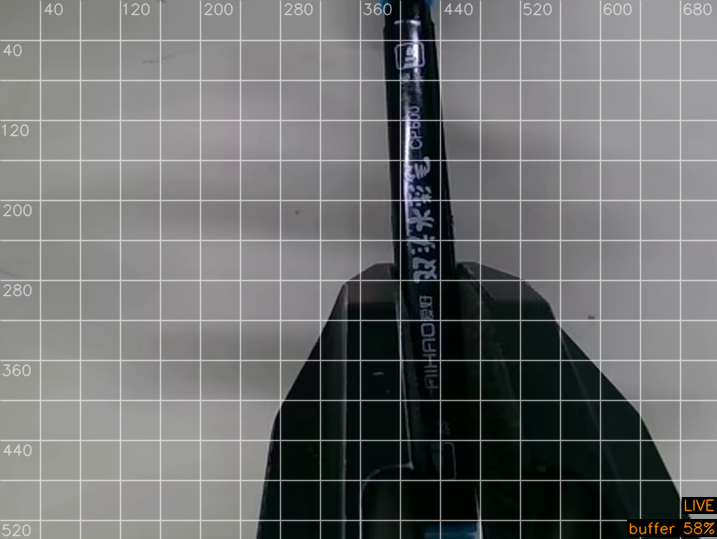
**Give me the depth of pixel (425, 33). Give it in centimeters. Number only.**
10.4

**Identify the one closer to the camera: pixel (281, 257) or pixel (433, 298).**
pixel (433, 298)

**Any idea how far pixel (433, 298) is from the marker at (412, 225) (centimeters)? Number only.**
1.2

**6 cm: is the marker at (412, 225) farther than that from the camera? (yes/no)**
Yes

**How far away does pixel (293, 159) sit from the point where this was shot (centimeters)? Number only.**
17.9

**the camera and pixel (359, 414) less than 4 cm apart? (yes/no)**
No

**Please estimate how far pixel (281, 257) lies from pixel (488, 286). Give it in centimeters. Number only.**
9.6

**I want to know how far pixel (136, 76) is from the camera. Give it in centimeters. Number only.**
17.2

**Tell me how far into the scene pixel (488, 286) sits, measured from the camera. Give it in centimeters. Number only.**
8.3

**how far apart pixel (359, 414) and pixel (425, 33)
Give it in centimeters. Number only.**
6.9

